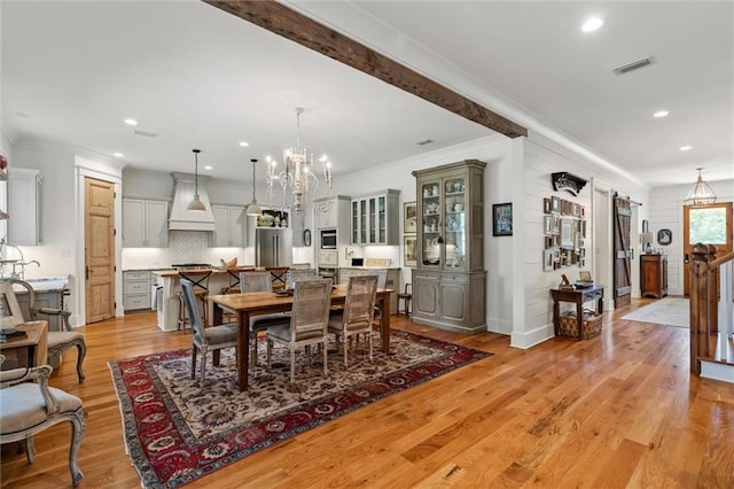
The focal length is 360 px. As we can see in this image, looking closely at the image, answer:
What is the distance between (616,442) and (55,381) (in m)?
4.74

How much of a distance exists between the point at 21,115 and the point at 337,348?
4.74m

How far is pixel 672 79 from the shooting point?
3.40m

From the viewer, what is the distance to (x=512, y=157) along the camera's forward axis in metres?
4.65

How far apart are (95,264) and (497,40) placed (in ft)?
22.2

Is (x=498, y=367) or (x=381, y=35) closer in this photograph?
(x=381, y=35)

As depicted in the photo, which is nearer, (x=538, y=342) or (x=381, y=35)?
(x=381, y=35)

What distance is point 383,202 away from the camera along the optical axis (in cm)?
662

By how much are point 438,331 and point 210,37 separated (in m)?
4.47

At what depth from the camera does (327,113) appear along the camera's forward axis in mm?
4137

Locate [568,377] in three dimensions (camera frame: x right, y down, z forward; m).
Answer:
(1.96, 1.29, 3.48)

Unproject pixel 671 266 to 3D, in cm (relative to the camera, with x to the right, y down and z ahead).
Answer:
(771, 57, 903)

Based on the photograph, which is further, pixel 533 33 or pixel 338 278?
pixel 338 278

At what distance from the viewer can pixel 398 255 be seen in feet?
22.1

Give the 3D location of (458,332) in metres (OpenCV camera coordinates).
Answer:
(1.32, 1.27, 5.16)

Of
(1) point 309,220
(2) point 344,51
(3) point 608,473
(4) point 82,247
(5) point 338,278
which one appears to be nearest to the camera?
(3) point 608,473

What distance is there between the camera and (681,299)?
8.30 meters

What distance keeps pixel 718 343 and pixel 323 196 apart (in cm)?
671

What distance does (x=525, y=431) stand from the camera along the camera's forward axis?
2482 mm

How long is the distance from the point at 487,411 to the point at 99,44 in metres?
4.15

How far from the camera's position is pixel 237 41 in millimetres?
2721

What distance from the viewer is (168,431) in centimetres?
247

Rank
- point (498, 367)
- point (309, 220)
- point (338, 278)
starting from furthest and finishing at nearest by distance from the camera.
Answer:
1. point (309, 220)
2. point (338, 278)
3. point (498, 367)
